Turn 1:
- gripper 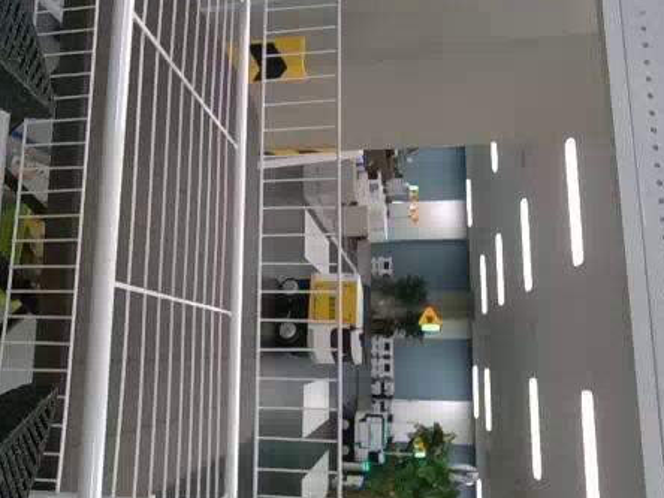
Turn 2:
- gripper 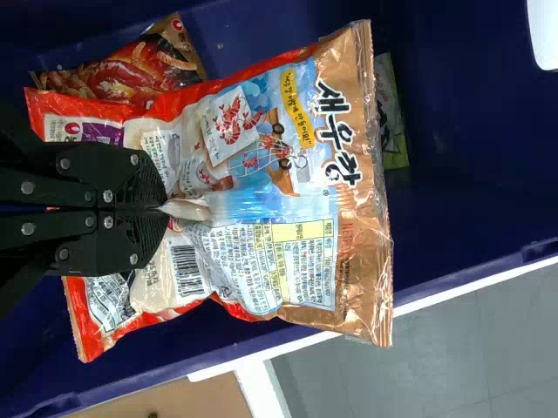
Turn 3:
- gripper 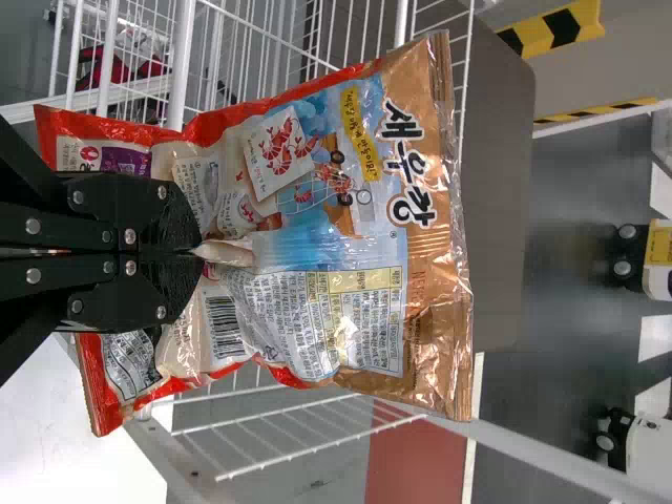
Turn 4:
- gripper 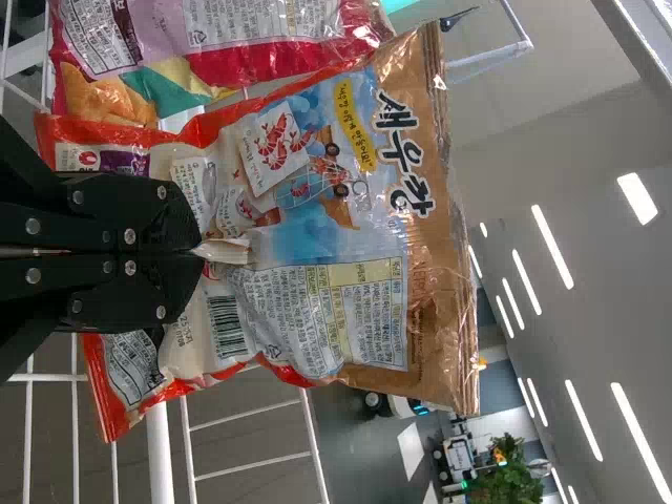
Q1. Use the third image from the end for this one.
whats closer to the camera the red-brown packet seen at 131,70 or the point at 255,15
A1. The red-brown packet seen at 131,70

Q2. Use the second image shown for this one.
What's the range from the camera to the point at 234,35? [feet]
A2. Around 1.1 ft

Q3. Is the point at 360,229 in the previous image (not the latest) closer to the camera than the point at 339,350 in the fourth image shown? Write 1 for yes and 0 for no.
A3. 1

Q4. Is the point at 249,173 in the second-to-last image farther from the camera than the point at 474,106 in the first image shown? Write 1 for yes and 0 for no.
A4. 0

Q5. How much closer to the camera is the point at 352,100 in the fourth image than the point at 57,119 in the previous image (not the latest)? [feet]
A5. 0.1 ft

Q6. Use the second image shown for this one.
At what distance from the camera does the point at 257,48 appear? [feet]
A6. Around 1.1 ft

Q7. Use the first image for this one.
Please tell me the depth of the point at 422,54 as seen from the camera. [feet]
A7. Around 5.4 ft

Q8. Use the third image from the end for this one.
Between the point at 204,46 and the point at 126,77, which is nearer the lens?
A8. The point at 126,77

